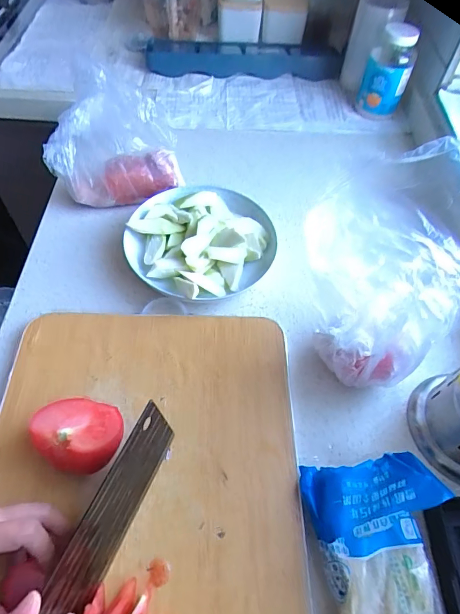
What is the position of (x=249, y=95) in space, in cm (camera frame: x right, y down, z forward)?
(3.7, -41.4, 80.5)

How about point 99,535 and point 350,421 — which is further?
point 350,421

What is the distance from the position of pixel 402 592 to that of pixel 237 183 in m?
0.538

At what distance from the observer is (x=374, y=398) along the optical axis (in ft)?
1.520

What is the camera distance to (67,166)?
0.563m

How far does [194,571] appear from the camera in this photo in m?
0.348

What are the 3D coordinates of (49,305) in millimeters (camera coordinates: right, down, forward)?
(-218, -2, 497)

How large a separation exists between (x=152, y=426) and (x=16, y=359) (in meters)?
0.197

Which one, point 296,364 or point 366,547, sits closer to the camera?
point 366,547

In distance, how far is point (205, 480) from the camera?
38.5cm

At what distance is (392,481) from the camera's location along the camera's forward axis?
35.6 cm

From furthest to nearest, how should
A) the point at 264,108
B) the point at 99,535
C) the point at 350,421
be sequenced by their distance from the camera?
1. the point at 264,108
2. the point at 350,421
3. the point at 99,535

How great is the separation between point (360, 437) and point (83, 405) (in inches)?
11.21

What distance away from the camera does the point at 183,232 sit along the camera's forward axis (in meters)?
0.547

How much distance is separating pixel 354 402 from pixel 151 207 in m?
0.357

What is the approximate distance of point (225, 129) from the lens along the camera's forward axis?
29.40 inches

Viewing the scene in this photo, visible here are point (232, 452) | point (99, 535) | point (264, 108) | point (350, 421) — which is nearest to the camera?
point (99, 535)

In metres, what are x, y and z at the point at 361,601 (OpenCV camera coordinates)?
(0.102, 0.227, 0.316)

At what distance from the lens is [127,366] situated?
44.7 centimetres

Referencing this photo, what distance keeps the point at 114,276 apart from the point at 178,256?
88 millimetres

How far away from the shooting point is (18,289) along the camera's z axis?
1.693 feet

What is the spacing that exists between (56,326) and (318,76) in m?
0.762

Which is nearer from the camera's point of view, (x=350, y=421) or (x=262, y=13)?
(x=350, y=421)
